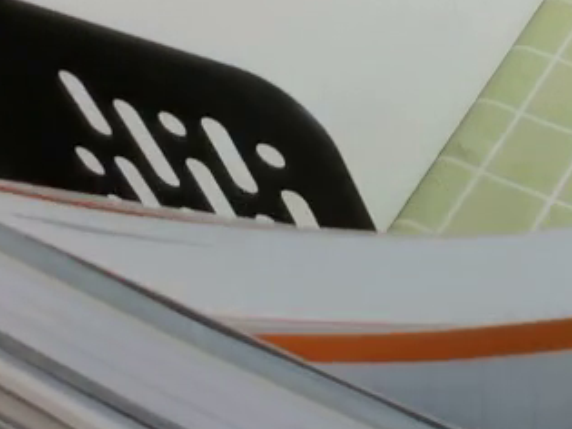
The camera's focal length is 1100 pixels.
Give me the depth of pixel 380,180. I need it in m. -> 0.524 meters.
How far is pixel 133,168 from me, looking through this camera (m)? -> 0.302 meters.
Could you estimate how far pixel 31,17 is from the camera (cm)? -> 26.7 centimeters.
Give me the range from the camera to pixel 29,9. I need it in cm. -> 26.7 centimeters.
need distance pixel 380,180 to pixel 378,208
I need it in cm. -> 1.6 centimeters.
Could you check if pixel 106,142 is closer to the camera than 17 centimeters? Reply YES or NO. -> NO.
